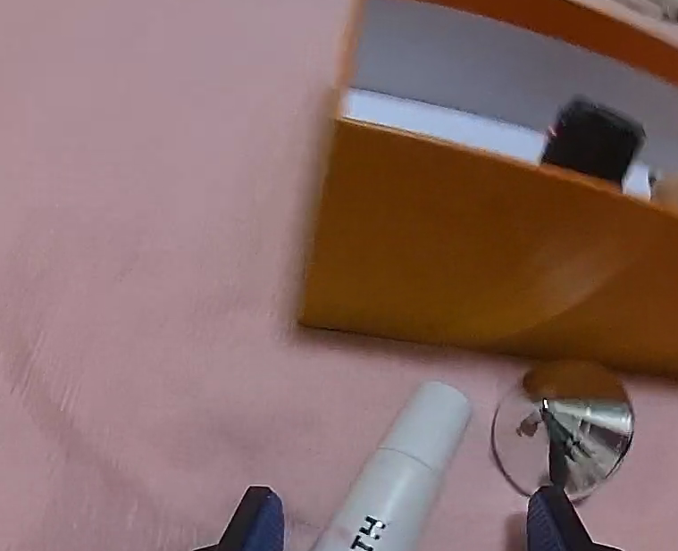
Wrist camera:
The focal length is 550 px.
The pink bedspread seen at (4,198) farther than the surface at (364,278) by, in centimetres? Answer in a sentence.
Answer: The pink bedspread seen at (4,198) is farther from the camera than the surface at (364,278) by 3.0 cm.
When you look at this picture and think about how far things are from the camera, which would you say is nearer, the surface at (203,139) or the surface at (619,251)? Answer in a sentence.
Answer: The surface at (203,139) and the surface at (619,251) differ in depth, and the closer of them is the surface at (619,251).
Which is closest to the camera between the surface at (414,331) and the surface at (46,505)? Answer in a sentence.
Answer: In this photo, of the surface at (414,331) and the surface at (46,505), the one closer to the camera is the surface at (46,505).
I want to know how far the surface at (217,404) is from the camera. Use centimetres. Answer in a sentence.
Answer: The surface at (217,404) has a depth from the camera of 12.5 cm.
